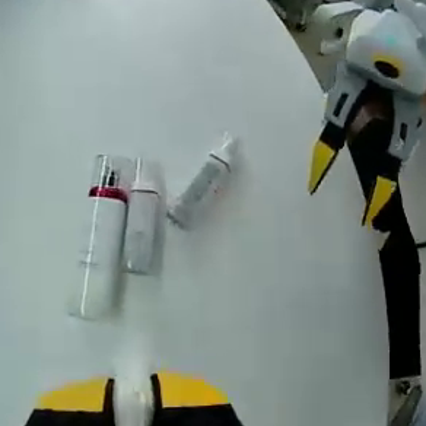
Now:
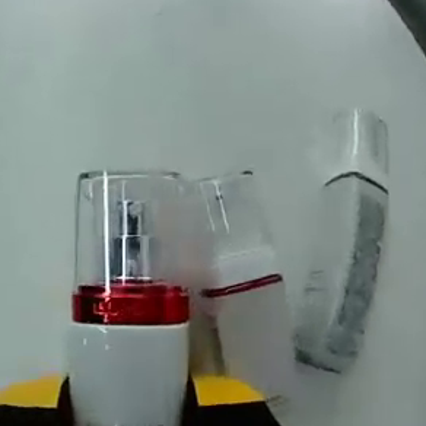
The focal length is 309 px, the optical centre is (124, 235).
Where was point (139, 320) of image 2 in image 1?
[109, 196]
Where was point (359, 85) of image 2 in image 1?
[240, 115]
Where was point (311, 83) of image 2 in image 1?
[207, 119]
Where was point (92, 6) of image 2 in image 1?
[107, 86]
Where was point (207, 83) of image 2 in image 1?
[153, 124]
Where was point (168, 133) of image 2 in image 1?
[134, 145]
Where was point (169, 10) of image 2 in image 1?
[142, 88]
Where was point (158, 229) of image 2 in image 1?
[121, 172]
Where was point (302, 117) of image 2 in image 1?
[197, 135]
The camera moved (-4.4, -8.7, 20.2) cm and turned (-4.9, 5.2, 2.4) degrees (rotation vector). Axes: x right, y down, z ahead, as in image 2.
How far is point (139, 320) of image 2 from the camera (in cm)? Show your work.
Same point in image 1: (109, 196)
Lens distortion: small
With the camera's turn undone = (109, 196) rotated by (4.9, -5.2, -2.4) degrees = (78, 170)
Disparity in y = 170 - 320 = -150 px
Pixels from centre = 170 - 235 = -65 px
Depth = (focal length * move down - pixels from centre * move ahead) / disparity = (309 * (-8.7) - (-65) * 20.2) / (-150) = (-2688.3 - (-1313)) / (-150) = -1375.3 / (-150) = 9.2 cm
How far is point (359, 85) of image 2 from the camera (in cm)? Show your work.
Same point in image 1: (240, 115)
Lens distortion: too large to triangulate
Estimated depth ≈ 13.6 cm
